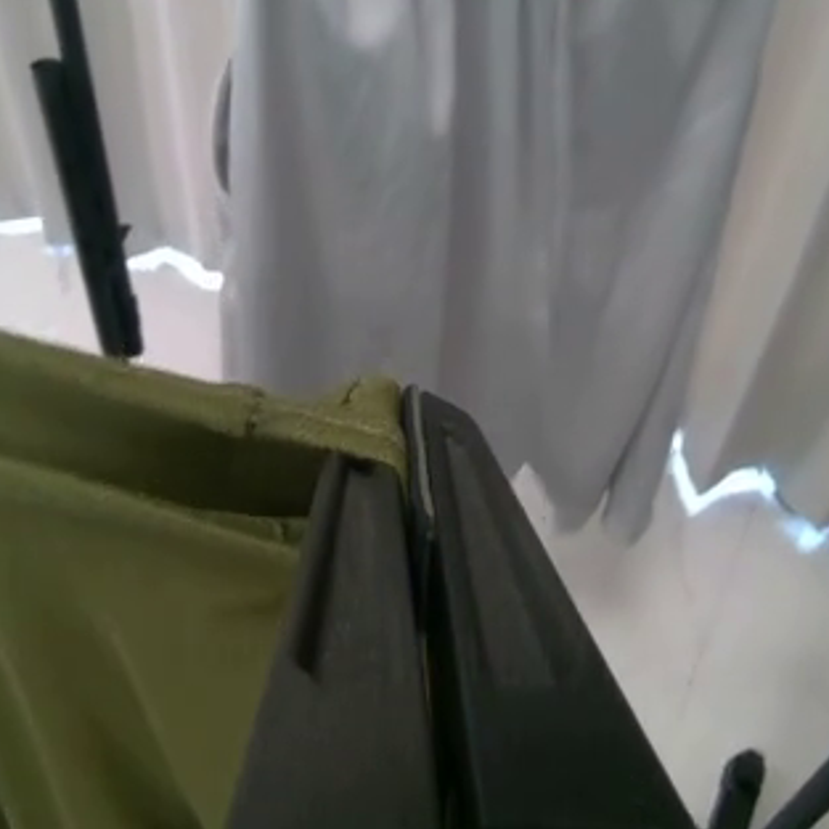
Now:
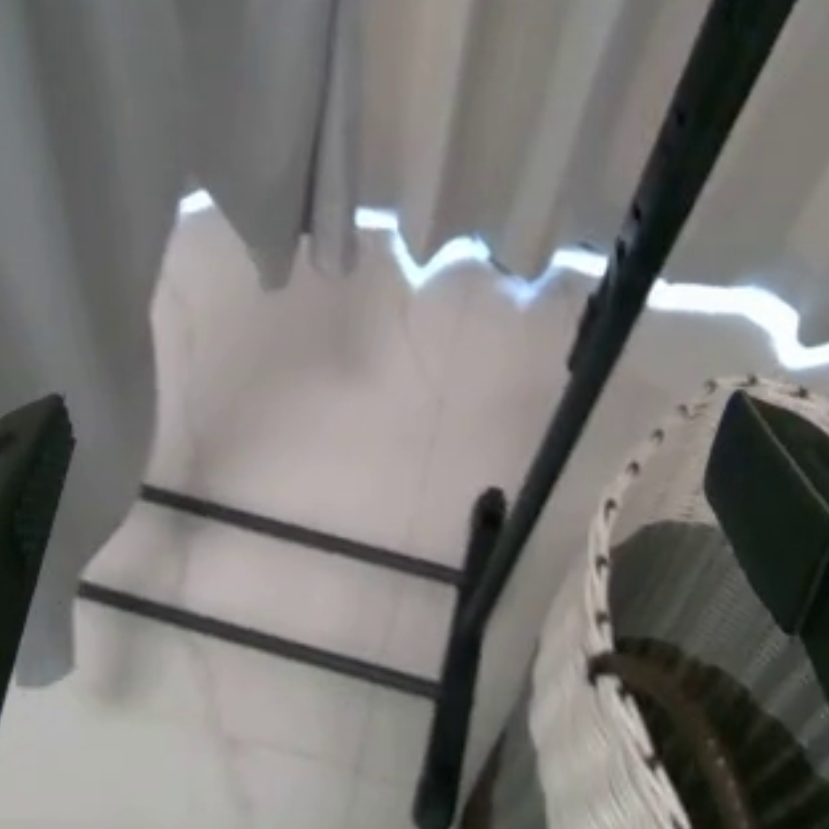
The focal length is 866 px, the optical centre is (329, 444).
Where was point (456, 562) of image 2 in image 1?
[703, 823]
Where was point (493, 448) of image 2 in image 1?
[756, 706]
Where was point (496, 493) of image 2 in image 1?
[755, 758]
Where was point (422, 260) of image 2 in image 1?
[703, 487]
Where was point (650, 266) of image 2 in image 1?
out of view
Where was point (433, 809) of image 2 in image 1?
out of view
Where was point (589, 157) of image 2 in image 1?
out of view
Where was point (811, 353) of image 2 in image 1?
out of view
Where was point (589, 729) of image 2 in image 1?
out of view
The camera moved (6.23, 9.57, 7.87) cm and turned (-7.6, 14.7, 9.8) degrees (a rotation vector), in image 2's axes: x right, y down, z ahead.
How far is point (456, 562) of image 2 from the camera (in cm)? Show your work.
Same point in image 1: (703, 823)
Lens distortion: small
With the camera's turn undone = (703, 823) rotated by (7.6, -14.7, -9.8) degrees = (494, 628)
Parallax in y = 628 - 562 = 66 px
Pixels from centre = 628 - 444 = 184 px
Depth = (focal length · move down - pixels from centre · move ahead) / parallax = (866 · 9.57 - 184 · 7.87) / 66 = (8287.62 - 1448.08) / 66 = 6839.54 / 66 = 103.6 cm
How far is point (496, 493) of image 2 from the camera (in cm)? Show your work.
Same point in image 1: (755, 758)
Lens distortion: small
With the camera's turn undone = (755, 758) rotated by (7.6, -14.7, -9.8) degrees = (528, 562)
Parallax in y = 562 - 493 = 69 px
Pixels from centre = 562 - 444 = 118 px
Depth = (focal length · move down - pixels from centre · move ahead) / parallax = (866 · 9.57 - 118 · 7.87) / 69 = (8287.62 - 928.66) / 69 = 7358.96 / 69 = 106.7 cm
